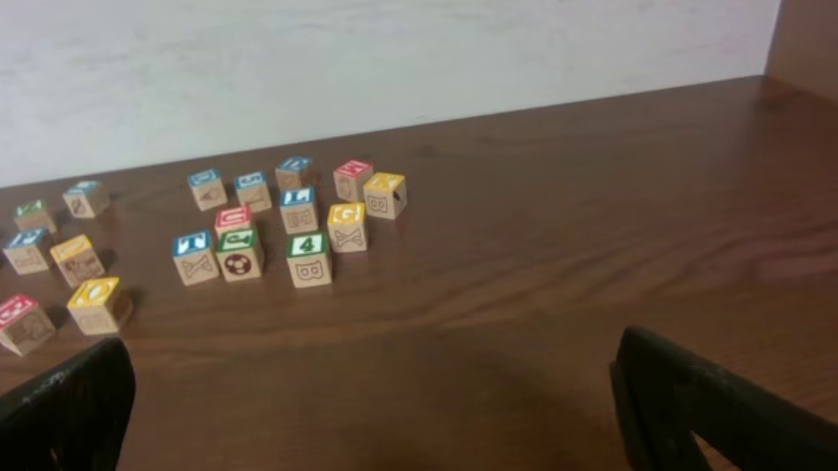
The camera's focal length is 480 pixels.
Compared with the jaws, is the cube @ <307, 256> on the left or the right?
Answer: left
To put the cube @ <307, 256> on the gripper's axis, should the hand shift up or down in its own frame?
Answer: down
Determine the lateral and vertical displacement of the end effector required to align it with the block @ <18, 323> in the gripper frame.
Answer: left: 0.251 m, down: 0.149 m
